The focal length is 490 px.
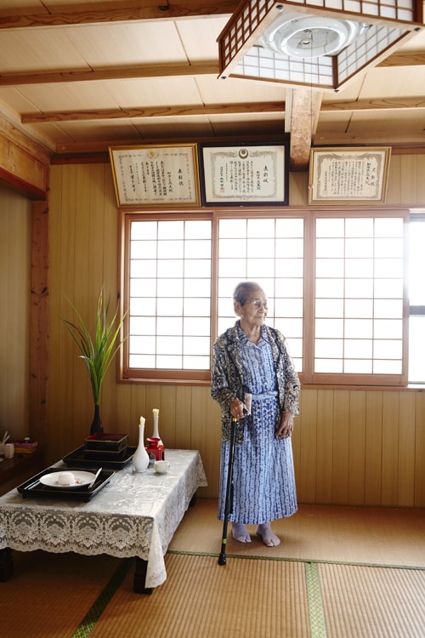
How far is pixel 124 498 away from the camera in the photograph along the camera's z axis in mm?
2709

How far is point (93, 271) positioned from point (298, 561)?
2.63 m

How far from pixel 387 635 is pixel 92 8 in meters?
3.17

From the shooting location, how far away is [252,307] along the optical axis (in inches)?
122

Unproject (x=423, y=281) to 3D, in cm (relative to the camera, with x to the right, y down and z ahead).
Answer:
(167, -29, 391)

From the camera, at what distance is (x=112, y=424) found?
4.05 metres

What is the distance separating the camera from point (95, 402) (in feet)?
12.2

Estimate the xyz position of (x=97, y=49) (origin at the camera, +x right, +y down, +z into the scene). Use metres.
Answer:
(-0.62, -1.45, 2.66)

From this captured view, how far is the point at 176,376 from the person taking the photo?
4.02 meters

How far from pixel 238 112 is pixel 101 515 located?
2637 mm

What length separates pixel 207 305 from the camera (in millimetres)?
4027

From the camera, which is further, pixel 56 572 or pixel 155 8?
pixel 56 572

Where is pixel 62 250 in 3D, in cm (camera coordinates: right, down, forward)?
(-125, -57, 411)

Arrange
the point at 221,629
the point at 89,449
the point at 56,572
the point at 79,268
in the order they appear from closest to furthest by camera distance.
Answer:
1. the point at 221,629
2. the point at 56,572
3. the point at 89,449
4. the point at 79,268

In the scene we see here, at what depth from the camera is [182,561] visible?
2.84 metres

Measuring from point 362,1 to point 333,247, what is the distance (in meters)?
2.53

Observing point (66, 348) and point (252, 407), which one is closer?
point (252, 407)

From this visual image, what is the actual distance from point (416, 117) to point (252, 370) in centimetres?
213

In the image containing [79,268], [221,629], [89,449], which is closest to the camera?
[221,629]

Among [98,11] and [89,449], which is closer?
[98,11]

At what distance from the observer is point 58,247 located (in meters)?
4.12

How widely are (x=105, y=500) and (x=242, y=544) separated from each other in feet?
3.13

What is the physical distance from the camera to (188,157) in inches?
150
